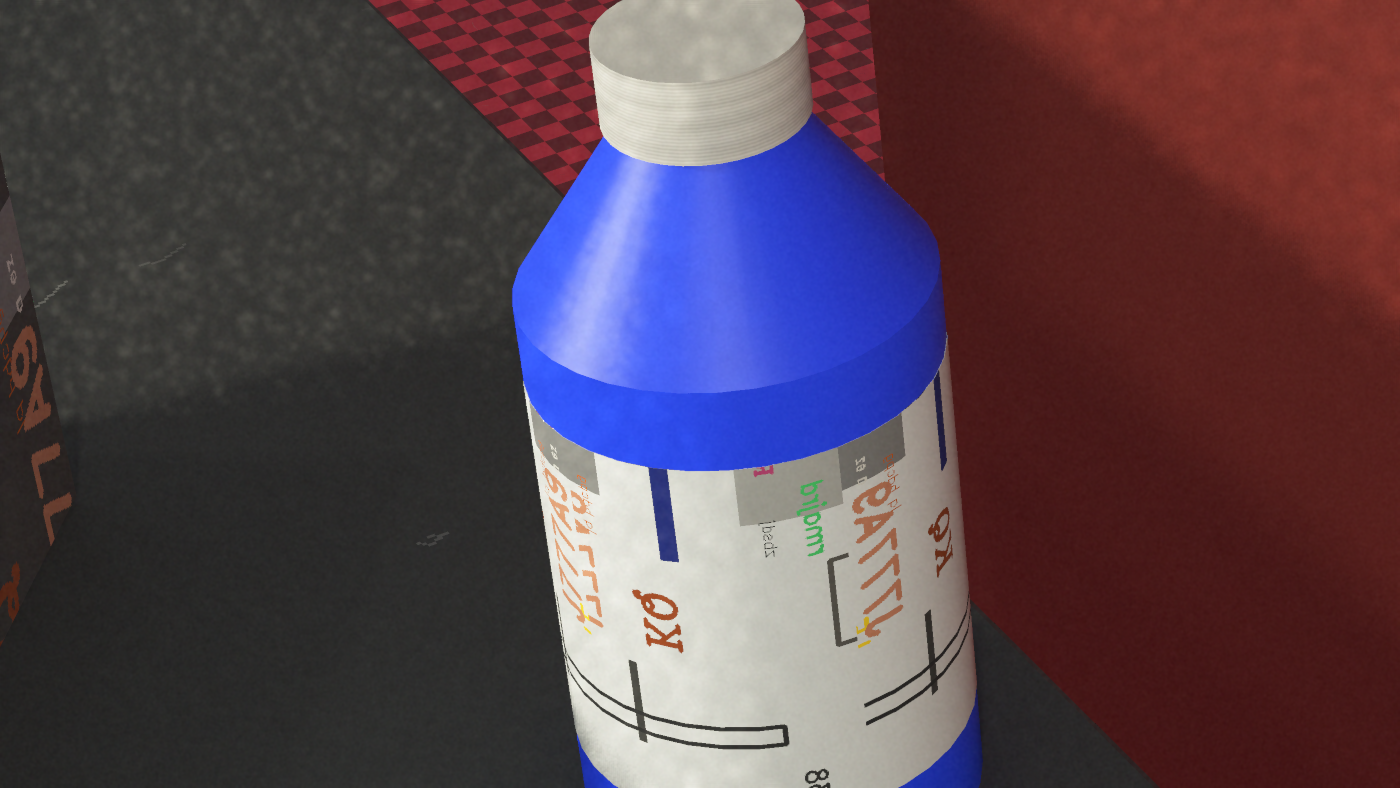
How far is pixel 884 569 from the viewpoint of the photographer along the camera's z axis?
1.990 ft

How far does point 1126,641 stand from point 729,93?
20.86 inches

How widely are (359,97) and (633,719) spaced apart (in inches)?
10.30

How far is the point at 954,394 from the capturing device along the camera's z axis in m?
1.135

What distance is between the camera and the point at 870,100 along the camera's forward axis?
2.739m

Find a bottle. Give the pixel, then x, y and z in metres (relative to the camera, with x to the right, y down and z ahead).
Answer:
[745,430], at (0.006, 0.005, 0.586)

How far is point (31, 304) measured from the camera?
0.719 meters

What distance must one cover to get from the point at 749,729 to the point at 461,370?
166 mm

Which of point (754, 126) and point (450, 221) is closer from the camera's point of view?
point (754, 126)

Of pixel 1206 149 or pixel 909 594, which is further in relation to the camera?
pixel 1206 149

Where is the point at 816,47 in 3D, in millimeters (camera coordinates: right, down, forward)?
(77, -229, 2806)

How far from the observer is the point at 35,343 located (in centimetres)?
72.1

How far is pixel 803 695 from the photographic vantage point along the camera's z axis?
611 millimetres

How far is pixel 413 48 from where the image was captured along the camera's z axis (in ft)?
2.852

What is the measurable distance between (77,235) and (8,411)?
4.54 inches

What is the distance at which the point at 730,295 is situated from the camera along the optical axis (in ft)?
1.912

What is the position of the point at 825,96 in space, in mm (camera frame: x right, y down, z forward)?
(81, -192, 2749)

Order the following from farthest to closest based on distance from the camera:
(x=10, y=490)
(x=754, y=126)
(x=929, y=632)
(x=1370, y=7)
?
(x=1370, y=7)
(x=10, y=490)
(x=929, y=632)
(x=754, y=126)
